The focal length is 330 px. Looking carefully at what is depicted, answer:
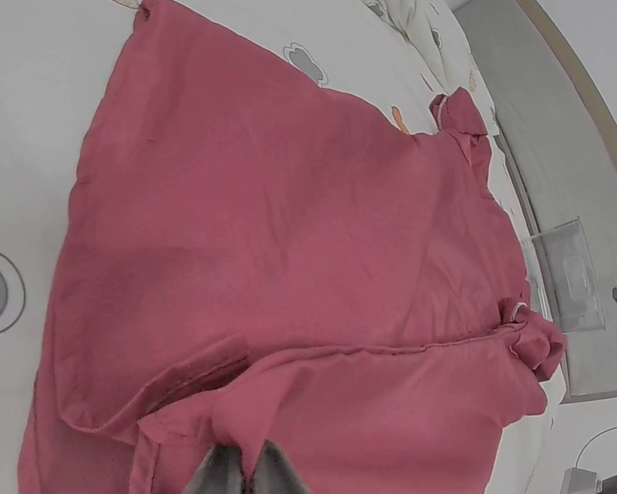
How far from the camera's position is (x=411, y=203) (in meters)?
0.25

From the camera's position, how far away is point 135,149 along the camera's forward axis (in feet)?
0.35

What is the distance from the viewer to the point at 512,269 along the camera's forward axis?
45.1 centimetres

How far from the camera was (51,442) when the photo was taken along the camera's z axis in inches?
2.47

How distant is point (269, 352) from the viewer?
12.3cm

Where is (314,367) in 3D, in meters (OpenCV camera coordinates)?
(0.004, 0.049, 0.129)

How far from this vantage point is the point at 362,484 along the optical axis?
0.14m

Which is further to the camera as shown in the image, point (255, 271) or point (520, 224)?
point (520, 224)

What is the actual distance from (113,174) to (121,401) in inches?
2.94

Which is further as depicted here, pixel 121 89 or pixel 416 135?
pixel 416 135

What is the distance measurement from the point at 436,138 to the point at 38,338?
39.1cm

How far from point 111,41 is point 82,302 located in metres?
0.12

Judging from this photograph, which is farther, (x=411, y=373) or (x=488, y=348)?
(x=488, y=348)

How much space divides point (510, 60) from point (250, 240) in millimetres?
1398

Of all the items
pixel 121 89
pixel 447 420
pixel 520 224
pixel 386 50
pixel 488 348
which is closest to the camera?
pixel 121 89

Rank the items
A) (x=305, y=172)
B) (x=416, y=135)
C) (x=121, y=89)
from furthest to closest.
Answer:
(x=416, y=135), (x=305, y=172), (x=121, y=89)

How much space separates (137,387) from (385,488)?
14.0cm

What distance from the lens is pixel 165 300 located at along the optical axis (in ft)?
0.33

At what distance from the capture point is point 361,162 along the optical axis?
22.0 cm

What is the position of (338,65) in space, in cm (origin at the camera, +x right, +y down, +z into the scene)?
(3.3, -17.1, 29.3)

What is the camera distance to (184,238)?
0.363ft

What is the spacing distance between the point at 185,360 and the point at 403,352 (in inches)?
5.35

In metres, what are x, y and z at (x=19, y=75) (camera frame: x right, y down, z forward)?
(-0.106, -0.070, 0.086)
